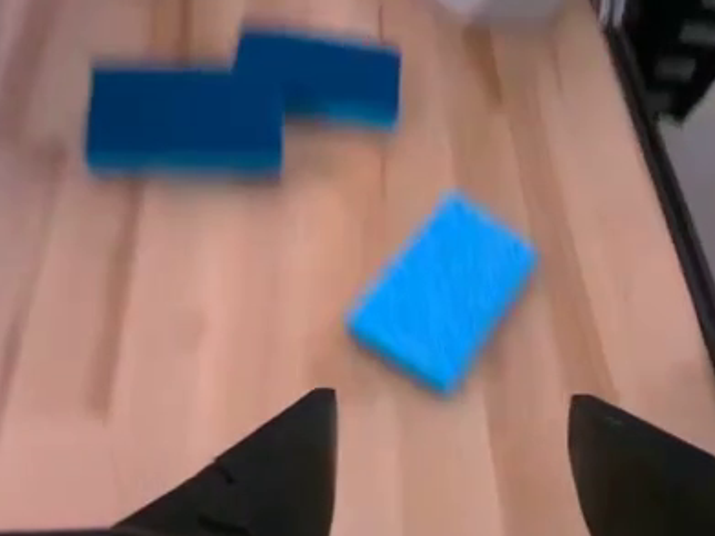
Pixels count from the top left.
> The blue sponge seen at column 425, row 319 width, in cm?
~6.2cm.
